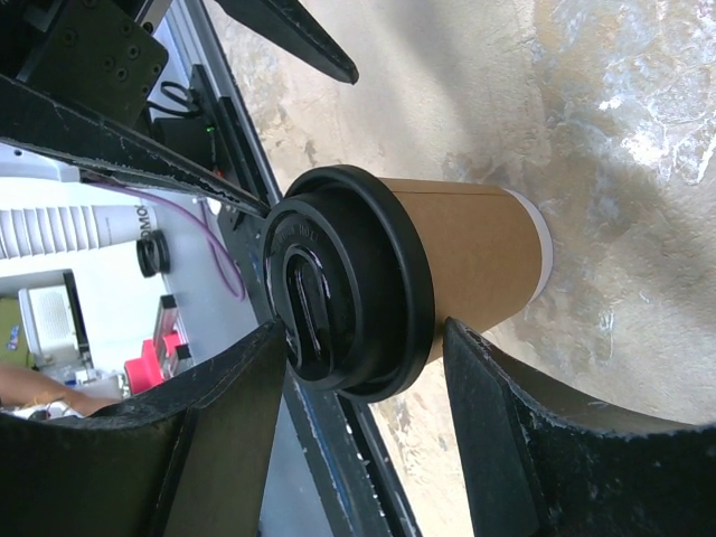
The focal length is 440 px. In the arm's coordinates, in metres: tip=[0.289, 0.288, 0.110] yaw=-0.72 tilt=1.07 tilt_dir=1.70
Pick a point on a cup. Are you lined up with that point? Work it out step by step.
Cup: at (374, 260)
Spot straight below the gripper: (362, 328)
Gap right in the picture ≈ 0.009 m
Gap up in the picture ≈ 0.025 m
Picture right, in the arm's axes = (cos(yaw), sin(yaw)) = (cos(-0.72), sin(-0.72)) = (0.752, -0.659)
Picture up, in the arm's axes = (-sin(yaw), cos(yaw)) = (0.659, 0.752)
Move = gap right × picture right + gap up × picture up = 0.009 × (0.752, -0.659) + 0.025 × (0.659, 0.752) = (0.023, 0.013) m
Target = tip + move = (0.289, 0.288) + (0.023, 0.013) = (0.312, 0.301) m
Distance to move = √(0.023² + 0.013²) = 0.026 m
Lined up (within 0.02 m)? 0.026 ≥ 0.02, so no
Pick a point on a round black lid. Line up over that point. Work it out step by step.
Round black lid: at (347, 271)
Spot straight below the gripper: (362, 328)
Gap right in the picture ≈ 0.006 m (as if seen from straight overhead; perspective puts the point's pixel left of the landing spot)
Gap up in the picture ≈ 0.022 m
Picture right, in the arm's axes = (cos(yaw), sin(yaw)) = (cos(-0.72), sin(-0.72)) = (0.752, -0.659)
Picture up, in the arm's axes = (-sin(yaw), cos(yaw)) = (0.659, 0.752)
Move = gap right × picture right + gap up × picture up = 0.006 × (0.752, -0.659) + 0.022 × (0.659, 0.752) = (0.019, 0.013) m
Target = tip + move = (0.289, 0.288) + (0.019, 0.013) = (0.308, 0.301) m
Distance to move = √(0.019² + 0.013²) = 0.023 m
Lined up before the move (within 0.02 m)? 0.023 ≥ 0.02, so no
